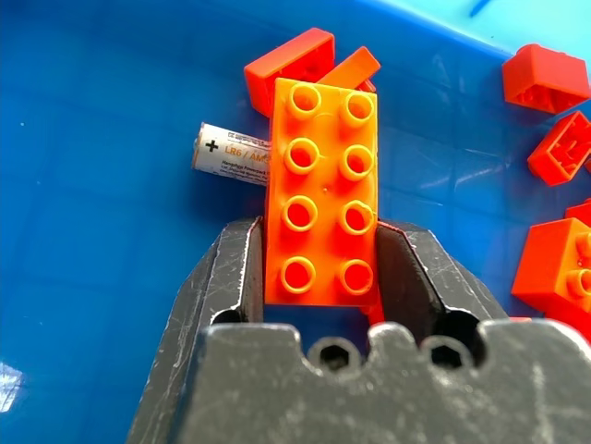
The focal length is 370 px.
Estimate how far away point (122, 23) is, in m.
0.12
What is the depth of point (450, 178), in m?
0.15
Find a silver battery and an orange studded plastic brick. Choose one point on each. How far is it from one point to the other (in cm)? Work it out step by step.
Silver battery: at (226, 153), depth ≈ 11.0 cm
Orange studded plastic brick: at (323, 168), depth ≈ 9.5 cm
Difference in the image plane ≈ 2.9 cm
Depth difference = 11.0 - 9.5 = 1.5 cm
Straight-line distance = √(difference in the image plane² + depth difference²) = √(2.9² + 1.5²) = 3.3 cm
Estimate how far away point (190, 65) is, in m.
0.13
